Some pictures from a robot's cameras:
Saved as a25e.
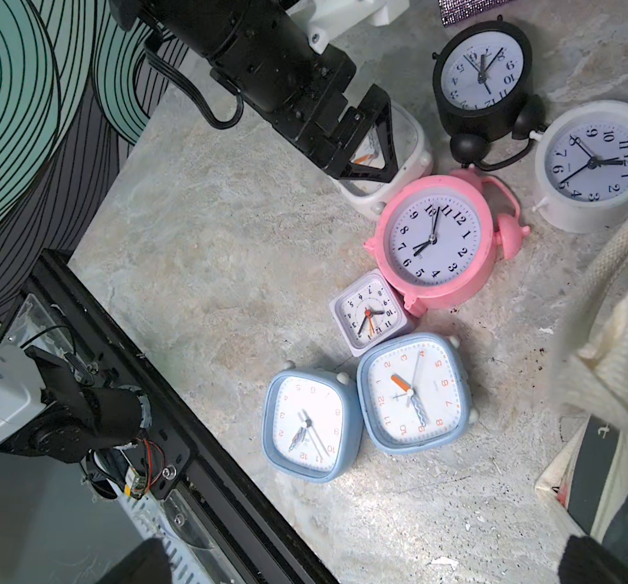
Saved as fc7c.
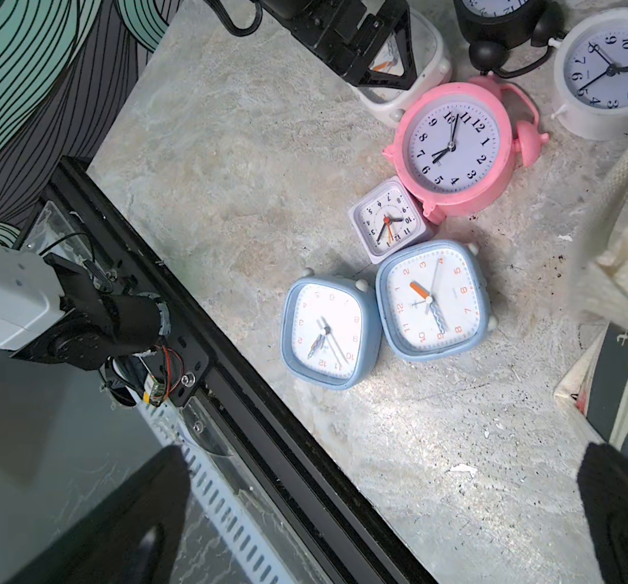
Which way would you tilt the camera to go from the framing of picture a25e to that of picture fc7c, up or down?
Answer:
down
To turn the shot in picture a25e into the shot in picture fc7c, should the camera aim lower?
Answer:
yes
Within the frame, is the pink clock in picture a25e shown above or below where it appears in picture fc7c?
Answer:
below
